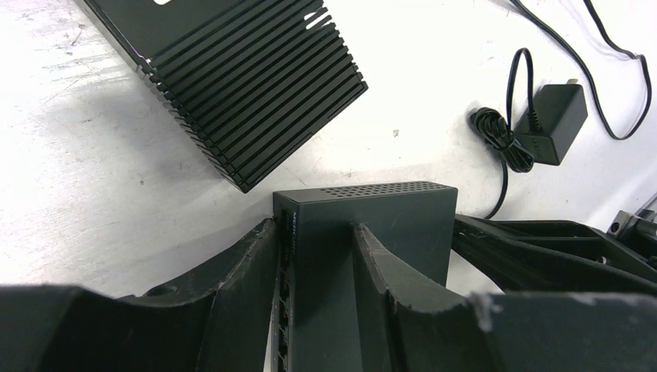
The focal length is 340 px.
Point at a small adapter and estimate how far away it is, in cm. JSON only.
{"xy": [546, 136], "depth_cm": 21.9}
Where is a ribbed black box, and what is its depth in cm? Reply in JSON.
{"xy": [242, 62], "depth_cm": 11.1}
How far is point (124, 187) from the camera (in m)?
0.12
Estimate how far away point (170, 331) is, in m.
0.05
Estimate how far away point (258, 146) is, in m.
0.12
